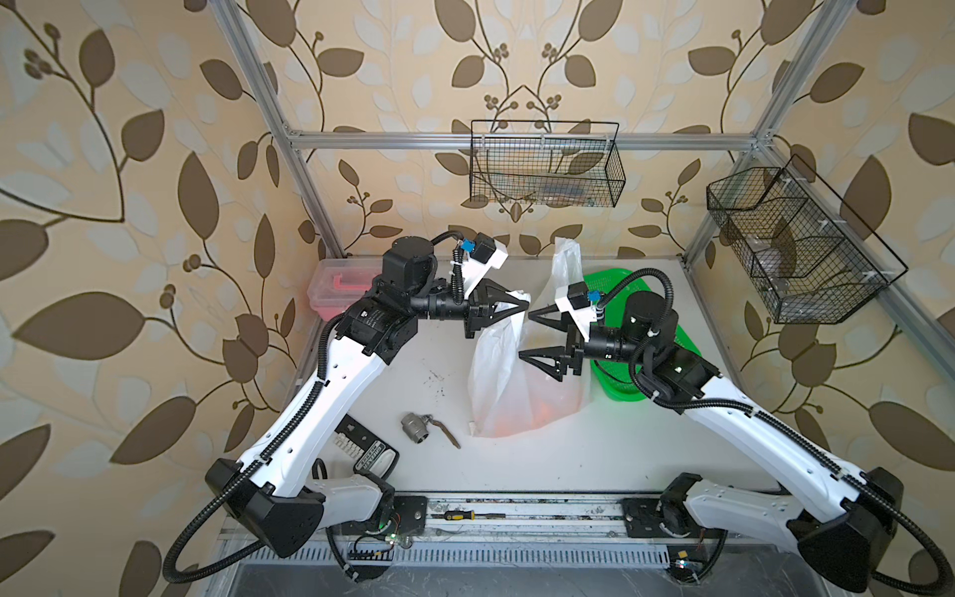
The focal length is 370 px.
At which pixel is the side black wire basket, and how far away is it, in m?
(811, 258), 0.746 m
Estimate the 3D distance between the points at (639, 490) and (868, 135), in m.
0.82
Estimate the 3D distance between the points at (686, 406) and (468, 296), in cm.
33.8
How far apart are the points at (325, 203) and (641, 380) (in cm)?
100.9
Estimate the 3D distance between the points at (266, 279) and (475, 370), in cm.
57.8
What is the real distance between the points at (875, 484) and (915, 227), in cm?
46.5
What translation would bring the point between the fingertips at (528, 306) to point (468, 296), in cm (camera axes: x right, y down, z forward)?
-9.3, -1.5, -4.2
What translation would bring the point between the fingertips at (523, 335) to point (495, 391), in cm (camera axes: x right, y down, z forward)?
-4.8, 10.9, 5.0
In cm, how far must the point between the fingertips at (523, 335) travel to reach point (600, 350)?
13.0
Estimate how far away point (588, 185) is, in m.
0.95
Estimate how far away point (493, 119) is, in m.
0.92
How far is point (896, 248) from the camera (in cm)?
61.2
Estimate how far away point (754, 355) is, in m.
0.97
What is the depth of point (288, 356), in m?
0.98
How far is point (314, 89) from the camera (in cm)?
86.9
